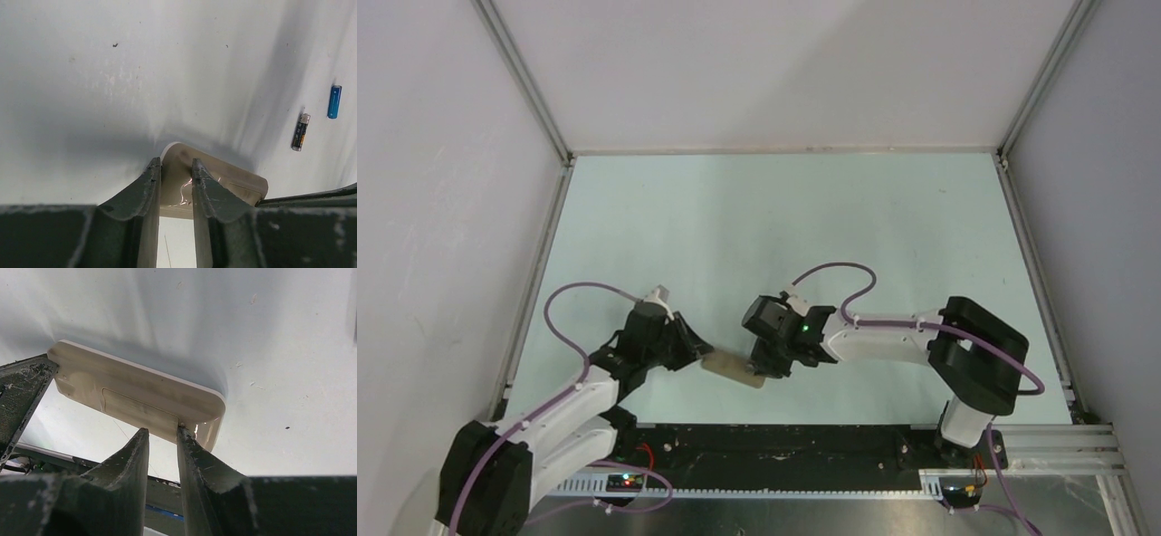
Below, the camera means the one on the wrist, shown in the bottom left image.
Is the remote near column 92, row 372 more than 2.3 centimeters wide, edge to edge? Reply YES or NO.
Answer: YES
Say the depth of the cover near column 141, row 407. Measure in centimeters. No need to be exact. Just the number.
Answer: 15
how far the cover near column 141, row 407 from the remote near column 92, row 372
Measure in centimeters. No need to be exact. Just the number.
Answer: 4
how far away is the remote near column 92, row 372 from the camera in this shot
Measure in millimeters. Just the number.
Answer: 161
